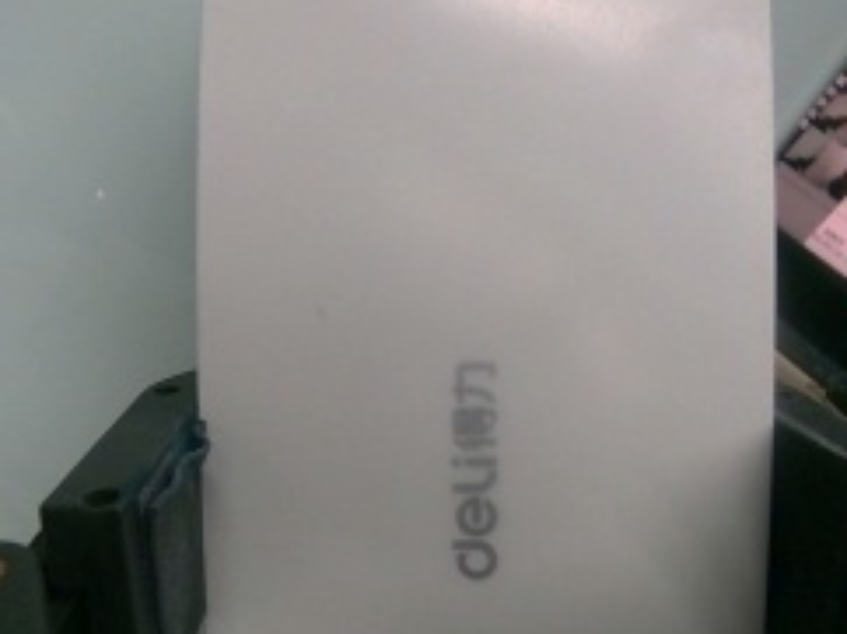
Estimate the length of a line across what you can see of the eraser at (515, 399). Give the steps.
Physical size: about 6.4 cm
Endpoints: (204, 399), (771, 399)
Apparent size = 771 - 204 = 567 px
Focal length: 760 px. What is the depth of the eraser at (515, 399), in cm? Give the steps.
Distance from the camera = focal length * physical size / apparent size = 760 * 6.4 / 567 = 8.6 cm
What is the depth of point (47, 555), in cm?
7.0
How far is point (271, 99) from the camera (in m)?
0.085
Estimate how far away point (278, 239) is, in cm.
8.6
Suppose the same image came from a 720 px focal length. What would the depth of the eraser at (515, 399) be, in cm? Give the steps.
Distance from the camera = focal length * physical size / apparent size = 720 * 6.4 / 567 = 8.1 cm
